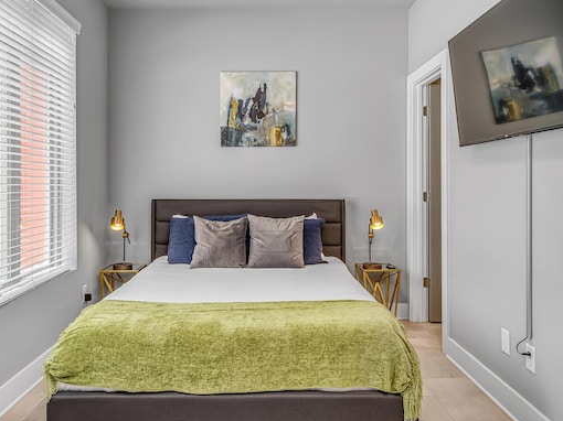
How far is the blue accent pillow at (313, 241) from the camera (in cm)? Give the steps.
Endpoints: (313, 218), (313, 264)
Real size ≈ 36.7 cm
Size in pixels = 264 - 218 = 46 px
Focal length ≈ 540 px
Depth = focal length · real size / size in pixels = 540 · 36.7 / 46 = 430.8 cm
